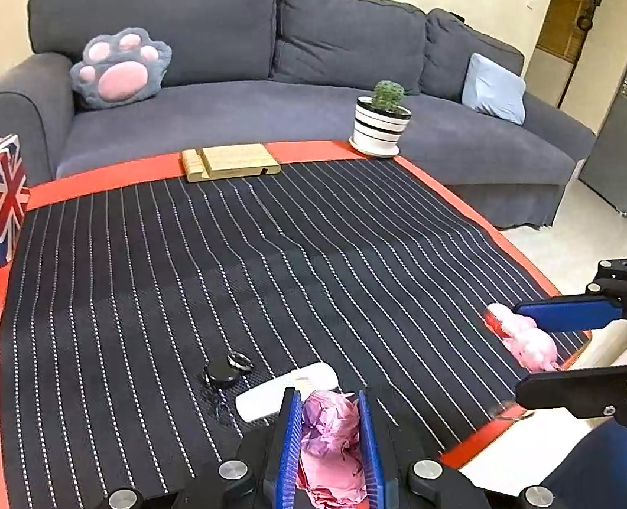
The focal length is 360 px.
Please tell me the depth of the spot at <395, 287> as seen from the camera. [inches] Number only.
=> 13.9
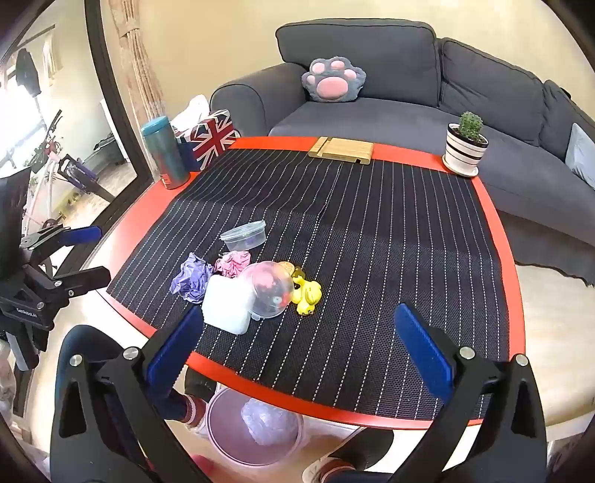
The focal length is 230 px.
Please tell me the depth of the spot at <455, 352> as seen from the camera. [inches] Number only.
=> 2.5
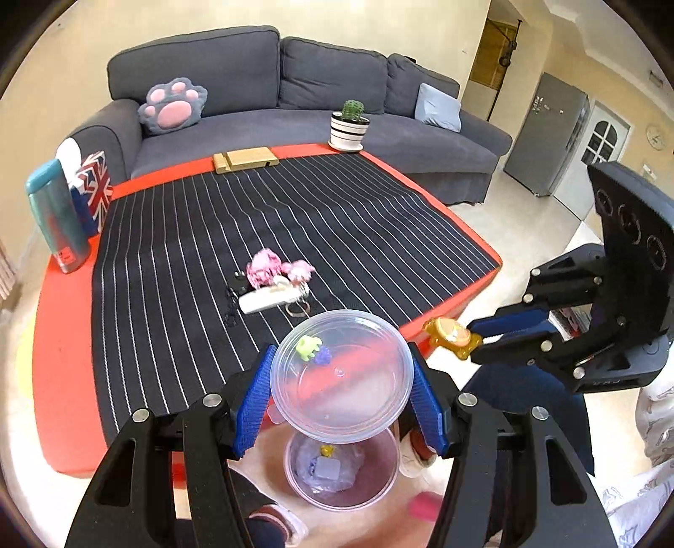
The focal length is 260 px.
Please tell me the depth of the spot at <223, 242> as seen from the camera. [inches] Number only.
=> 12.0
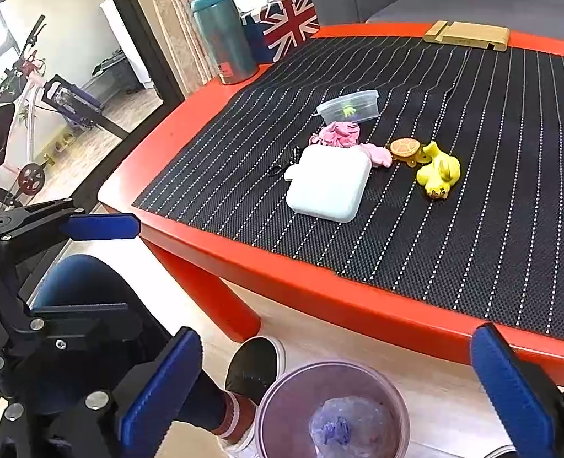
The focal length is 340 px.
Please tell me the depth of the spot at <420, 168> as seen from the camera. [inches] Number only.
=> 10.3
